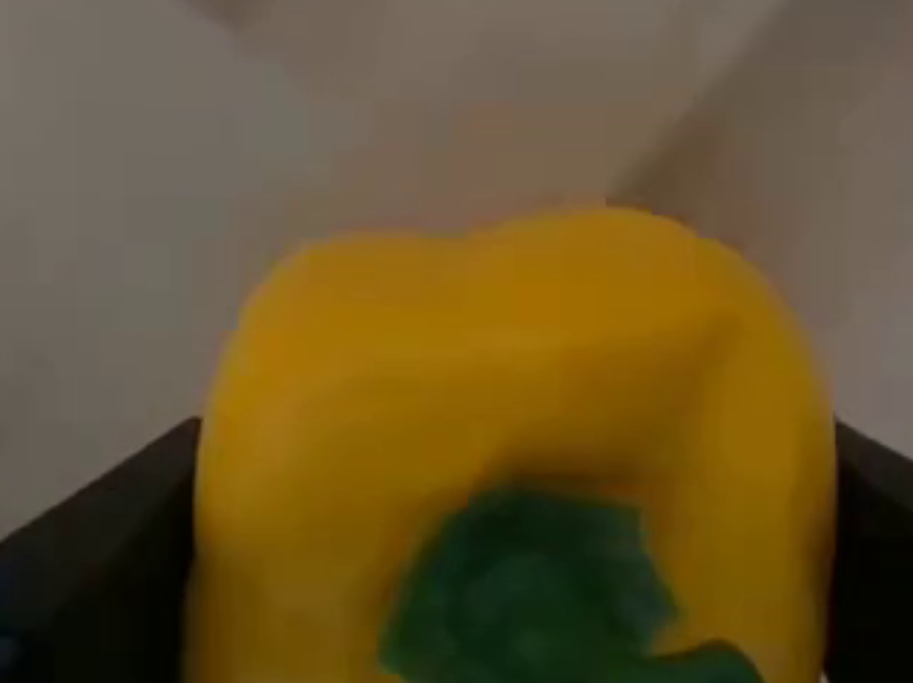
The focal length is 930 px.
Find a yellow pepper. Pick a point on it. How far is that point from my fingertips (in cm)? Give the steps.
Where the fingertips would meet: pixel (515, 467), depth: about 11.0 cm
Yellow pepper: pixel (558, 354), depth: about 8.4 cm
Ahead = object depth - fingertip depth = 8.4 - 11.0 = -2.6 cm
Right of the fingertips: about 0.2 cm
Down from the fingertips: about -1.5 cm
Distance = sqrt(ahead^2 + right^2 + down^2) = sqrt((-2.6)^2 + 0.2^2 + (-1.5)^2) = 3.0 cm
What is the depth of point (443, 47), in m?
0.144
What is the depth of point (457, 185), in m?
0.150
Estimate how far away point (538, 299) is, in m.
0.087
